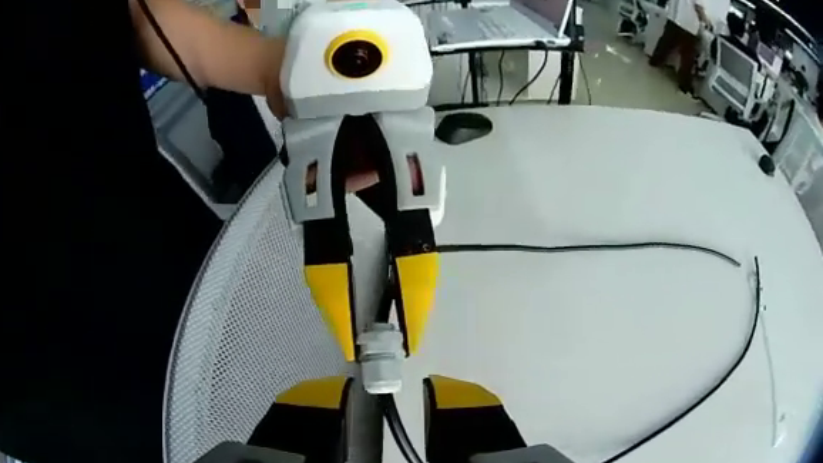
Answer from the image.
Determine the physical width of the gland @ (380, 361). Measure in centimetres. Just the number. 2.0
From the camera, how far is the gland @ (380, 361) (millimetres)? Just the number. 123
